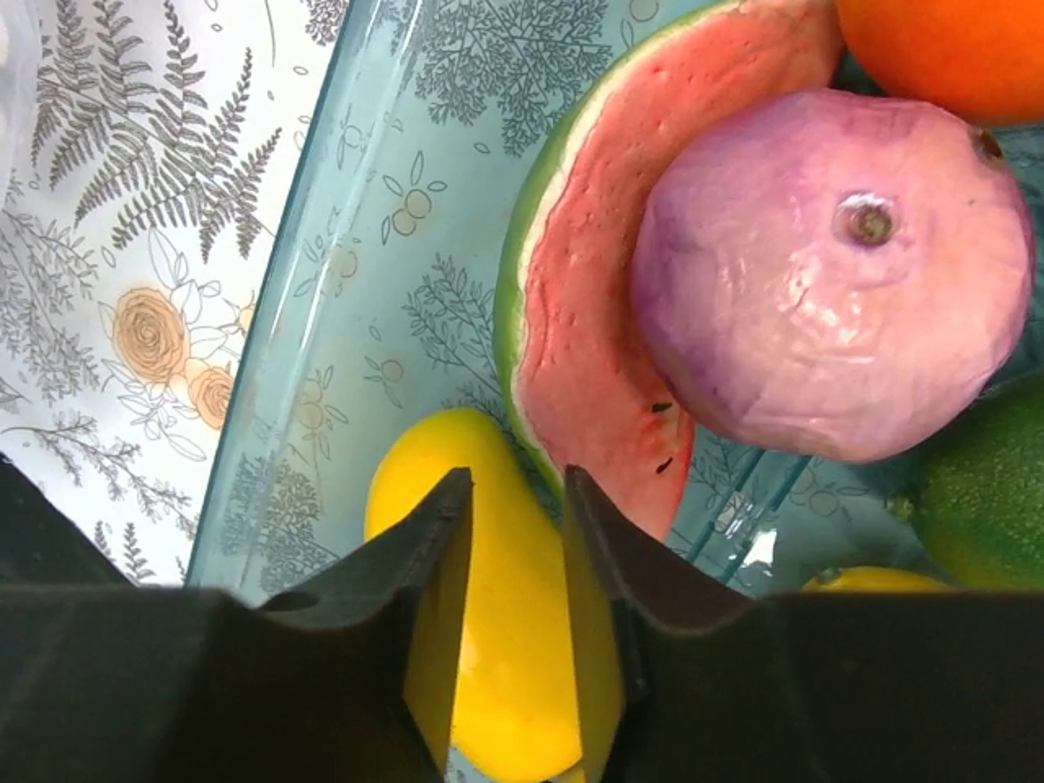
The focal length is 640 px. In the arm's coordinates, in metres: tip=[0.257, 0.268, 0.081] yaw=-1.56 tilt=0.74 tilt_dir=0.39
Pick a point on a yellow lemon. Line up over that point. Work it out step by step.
Yellow lemon: pixel (875, 575)
Going straight down, the gripper lands at: (541, 458)
Error right in the picture ≈ 0.084 m
Error up in the picture ≈ -0.027 m
Picture right, in the arm's axes = (cos(yaw), sin(yaw)) = (cos(-1.56), sin(-1.56)) = (0.011, -1.000)
Picture up, in the arm's axes = (-sin(yaw), cos(yaw)) = (1.000, 0.011)
Move = error right × picture right + error up × picture up = 0.084 × (0.011, -1.000) + (-0.027) × (1.000, 0.011) = (-0.026, -0.084) m
Goal = tip + move = (0.257, 0.268) + (-0.026, -0.084) = (0.231, 0.184) m
Distance to move = √((-0.026)² + (-0.084)²) = 0.088 m
Lined up to begin with (within 0.02 m)? 0.088 ≥ 0.02, so no
